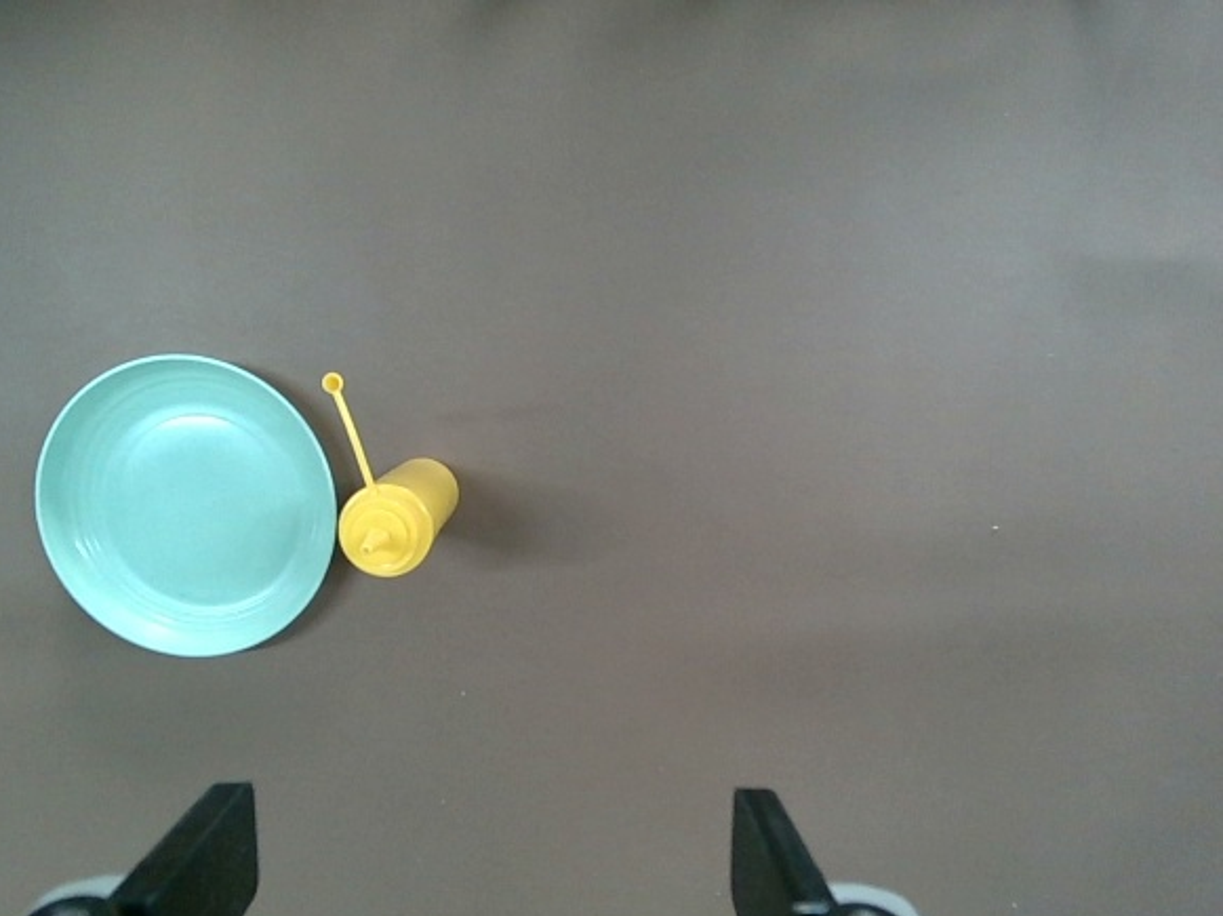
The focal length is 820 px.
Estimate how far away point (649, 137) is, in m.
0.515
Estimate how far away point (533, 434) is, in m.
0.542
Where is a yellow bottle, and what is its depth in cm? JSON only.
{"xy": [392, 521], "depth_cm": 40.0}
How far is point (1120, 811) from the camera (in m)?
0.579
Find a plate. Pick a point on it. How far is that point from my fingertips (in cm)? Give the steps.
Where the fingertips would meet: pixel (500, 805), depth ≈ 16.4 cm
Plate: pixel (186, 506), depth ≈ 54.8 cm
Forward = object depth - fingertip depth = 54.8 - 16.4 = 38.4 cm
Right of the fingertips ≈ -23.8 cm
Down from the fingertips ≈ -6.1 cm
Straight-line distance = sqrt(forward^2 + right^2 + down^2) = sqrt(38.4^2 + (-23.8)^2 + (-6.1)^2) = 45.6 cm
